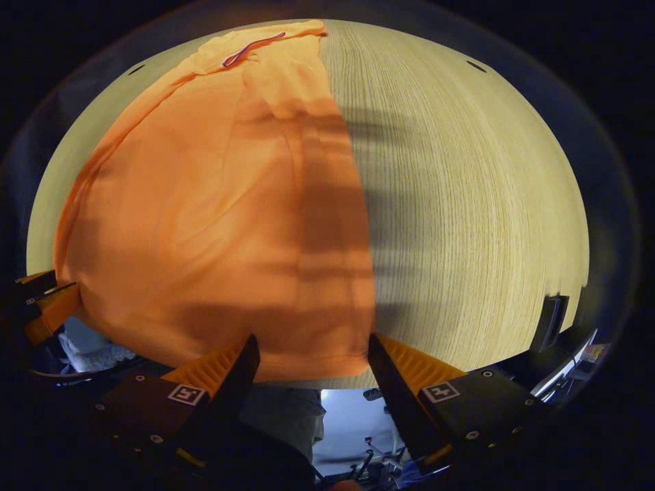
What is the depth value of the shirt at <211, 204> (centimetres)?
12.7 cm.

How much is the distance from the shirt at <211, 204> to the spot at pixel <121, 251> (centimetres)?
9.6 cm.

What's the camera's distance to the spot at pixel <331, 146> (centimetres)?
14.3 cm.

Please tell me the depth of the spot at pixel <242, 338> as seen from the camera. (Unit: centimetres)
12.5 cm.

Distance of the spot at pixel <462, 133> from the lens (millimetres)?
160 mm.

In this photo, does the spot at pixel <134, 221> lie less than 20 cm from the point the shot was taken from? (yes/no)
Yes.

